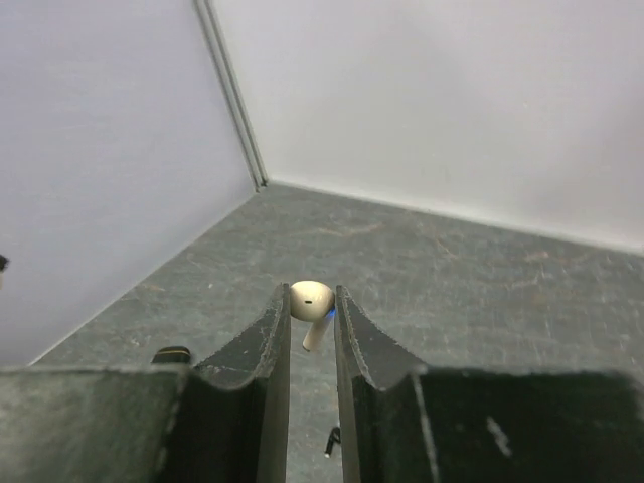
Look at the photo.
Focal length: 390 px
[INFO] pixel (403, 95) range from camera: 66.1 centimetres.
[INFO] pixel (169, 89) range from camera: 78.4 centimetres.
[INFO] pixel (277, 204) range from camera: 87.0 centimetres.
[INFO] pixel (533, 295) range from camera: 53.1 centimetres.
